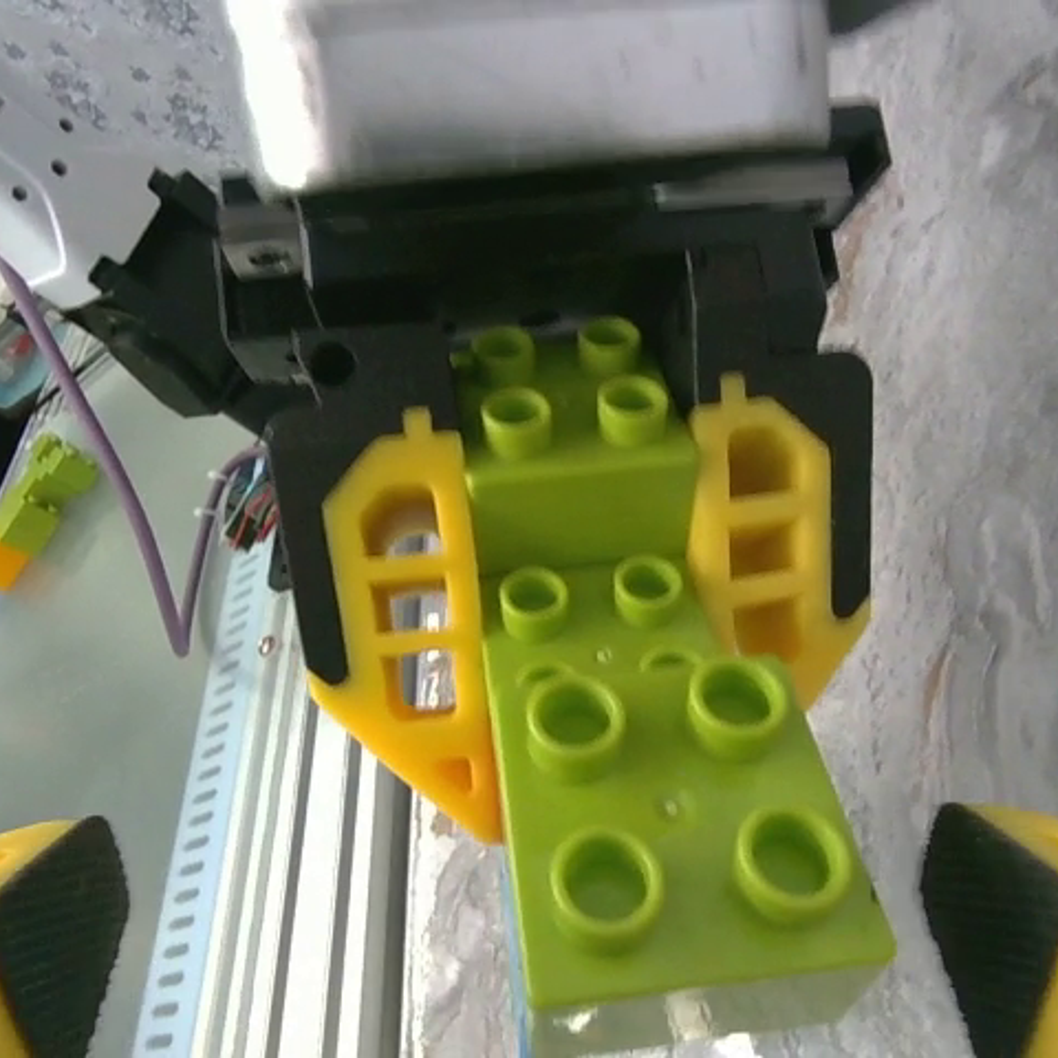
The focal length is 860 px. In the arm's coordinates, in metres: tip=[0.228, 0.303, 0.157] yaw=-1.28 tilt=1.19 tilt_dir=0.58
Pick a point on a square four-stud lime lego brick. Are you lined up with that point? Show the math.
Square four-stud lime lego brick: pixel (688, 869)
Going straight down, the gripper lands at: (911, 1017)
Error right in the image ≈ 0.021 m (measured parallel to the ground, though from here the point appears left of the landing spot)
Error up in the image ≈ -0.006 m (measured parallel to the ground, though from here the point appears above the landing spot)
Image right, in the arm's axes = (cos(yaw), sin(yaw)) = (cos(-1.28), sin(-1.28)) = (0.287, -0.958)
Image up, in the arm's axes = (-sin(yaw), cos(yaw)) = (0.958, 0.287)
Move = error right · image right + error up · image up = 0.021 · (0.287, -0.958) + (-0.006) · (0.958, 0.287) = (0.000, -0.022) m
New position = tip + move = (0.228, 0.303) + (0.000, -0.022) = (0.228, 0.281) m
Distance to move = √(0.000² + (-0.022)²) = 0.022 m
Lined up (within 0.02 m)? 0.022 ≥ 0.02, so no
